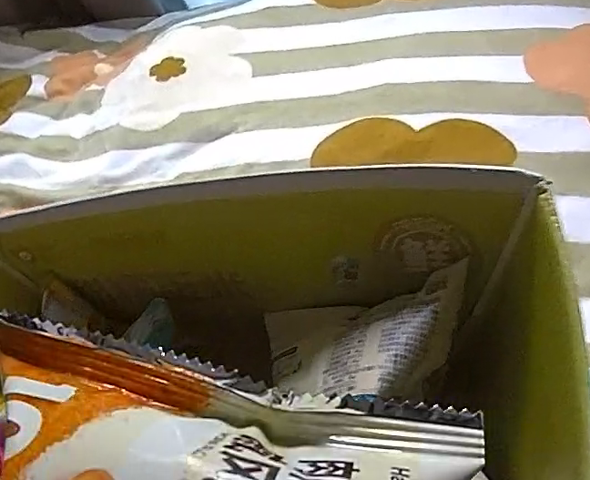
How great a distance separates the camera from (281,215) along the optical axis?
0.24 metres

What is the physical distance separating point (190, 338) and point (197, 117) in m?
0.62

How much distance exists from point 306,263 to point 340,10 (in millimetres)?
818

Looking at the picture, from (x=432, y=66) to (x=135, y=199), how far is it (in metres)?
0.66

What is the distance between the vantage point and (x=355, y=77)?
0.82m

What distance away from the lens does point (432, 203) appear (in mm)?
213

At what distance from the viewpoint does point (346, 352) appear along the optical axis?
21.5 cm

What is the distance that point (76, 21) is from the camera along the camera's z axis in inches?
53.99

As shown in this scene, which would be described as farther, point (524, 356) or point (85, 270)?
point (85, 270)

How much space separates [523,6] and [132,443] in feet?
3.18

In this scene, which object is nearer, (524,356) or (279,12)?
(524,356)

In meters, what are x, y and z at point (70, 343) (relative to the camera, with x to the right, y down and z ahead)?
(-0.044, 0.020, 0.102)

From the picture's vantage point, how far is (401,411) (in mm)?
95

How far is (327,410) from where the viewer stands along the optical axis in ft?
0.30

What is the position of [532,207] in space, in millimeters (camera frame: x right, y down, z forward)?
(86, -17, 191)

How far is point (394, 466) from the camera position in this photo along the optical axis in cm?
8.4

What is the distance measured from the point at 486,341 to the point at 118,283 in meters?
0.19

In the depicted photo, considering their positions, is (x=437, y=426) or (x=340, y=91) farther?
(x=340, y=91)

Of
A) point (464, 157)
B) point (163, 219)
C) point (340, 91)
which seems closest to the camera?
point (163, 219)

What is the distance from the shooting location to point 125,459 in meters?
0.08

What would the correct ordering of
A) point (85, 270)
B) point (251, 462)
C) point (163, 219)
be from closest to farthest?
point (251, 462) < point (163, 219) < point (85, 270)

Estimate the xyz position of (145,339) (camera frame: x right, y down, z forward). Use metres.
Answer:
(-0.077, 0.050, 0.277)

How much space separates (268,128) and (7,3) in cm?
96.0
